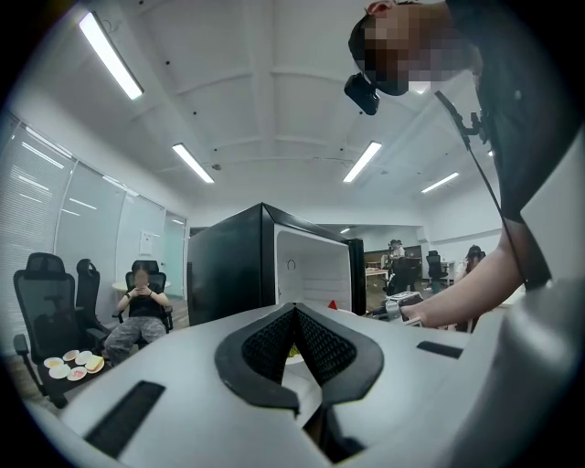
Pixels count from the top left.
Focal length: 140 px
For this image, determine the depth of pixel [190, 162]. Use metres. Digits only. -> 1.932
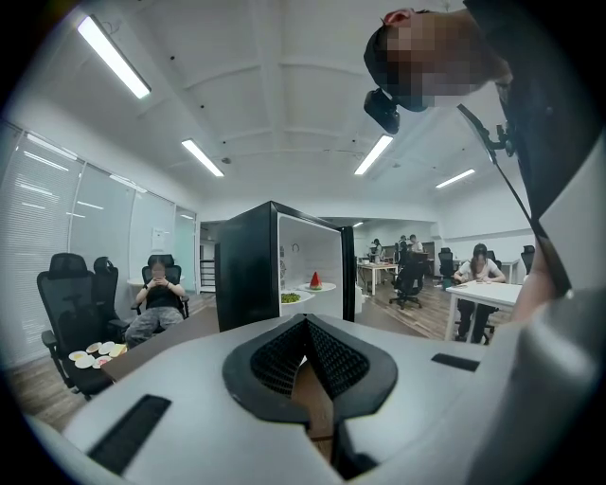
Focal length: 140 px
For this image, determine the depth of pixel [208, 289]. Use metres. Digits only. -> 3.702
